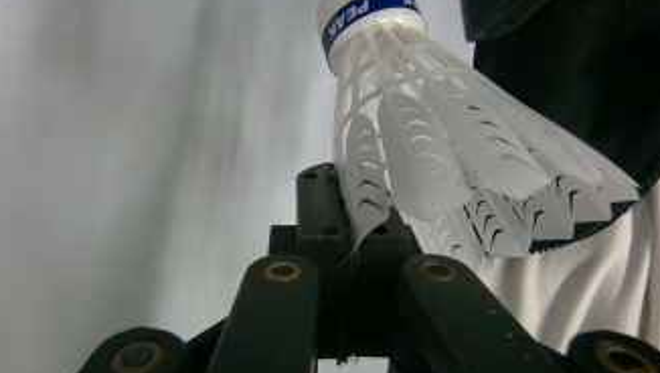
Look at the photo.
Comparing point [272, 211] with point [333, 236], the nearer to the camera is point [333, 236].
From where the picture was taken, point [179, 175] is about 0.185 m away.
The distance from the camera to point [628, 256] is 0.239 m.
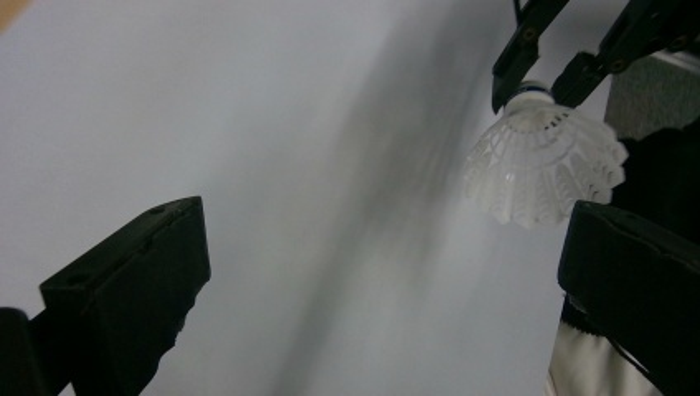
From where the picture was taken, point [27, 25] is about 0.309 m away.
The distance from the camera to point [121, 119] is 0.286 m.
